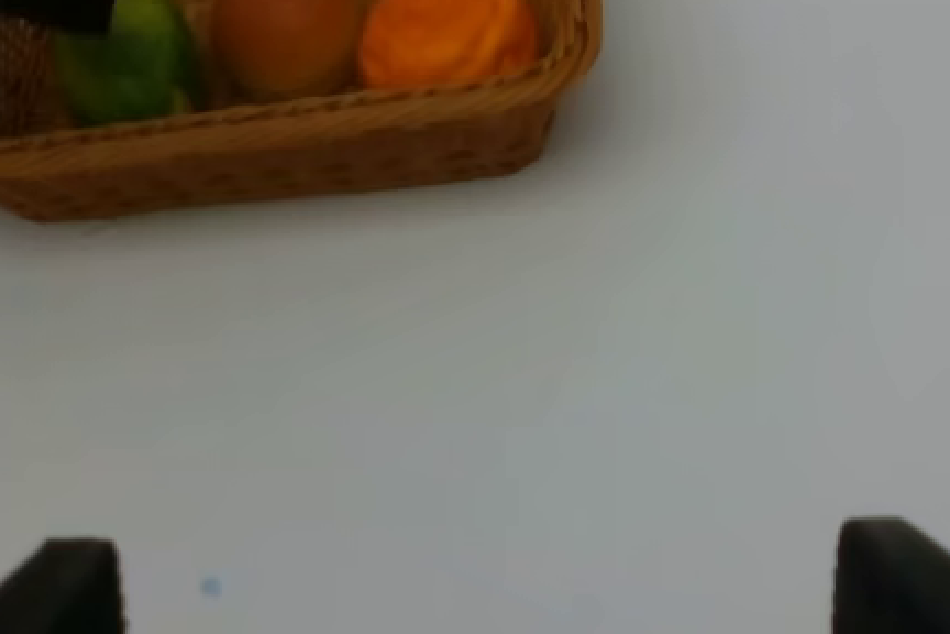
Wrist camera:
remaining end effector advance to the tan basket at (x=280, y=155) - 39.2 cm
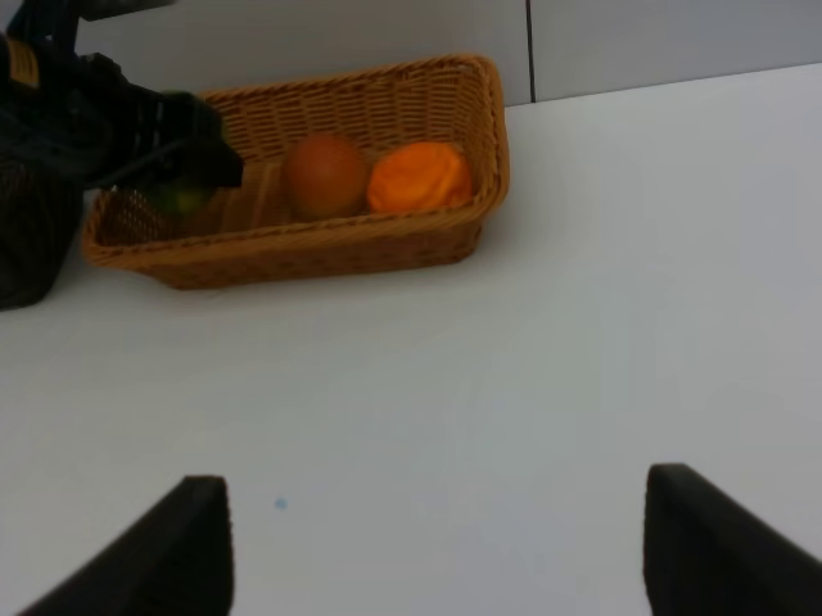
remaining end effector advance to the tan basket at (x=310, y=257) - 39.6 cm
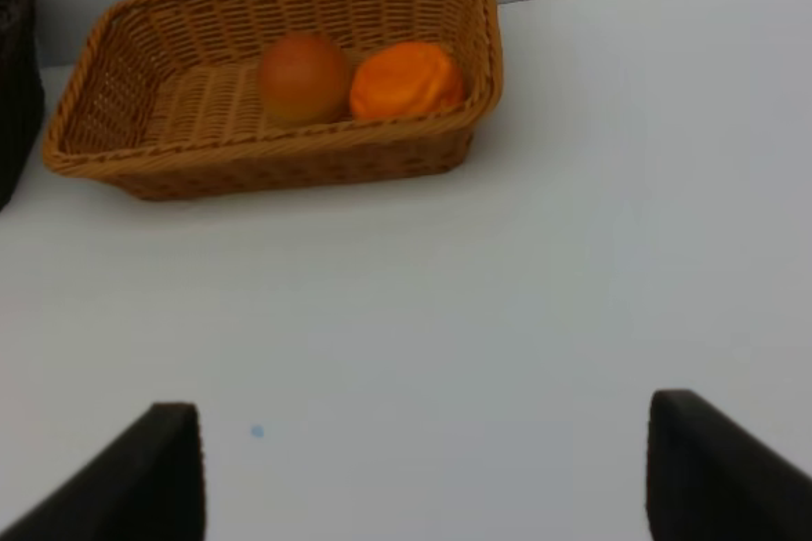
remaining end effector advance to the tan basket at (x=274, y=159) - 38.9 cm
